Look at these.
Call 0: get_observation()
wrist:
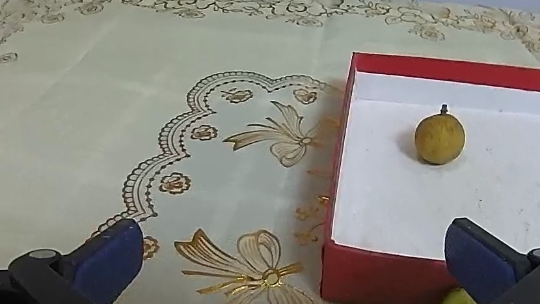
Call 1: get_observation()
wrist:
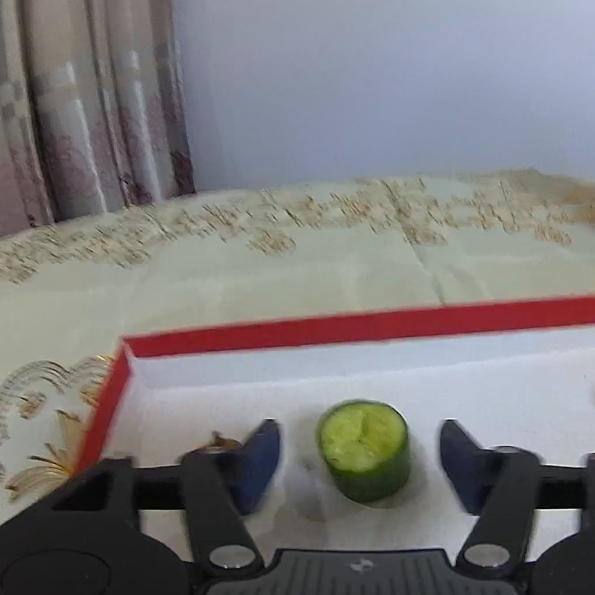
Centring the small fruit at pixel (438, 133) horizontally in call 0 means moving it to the left.
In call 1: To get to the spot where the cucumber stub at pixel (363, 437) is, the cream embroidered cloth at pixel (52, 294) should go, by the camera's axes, 249 mm to the right, 66 mm down and 133 mm back.
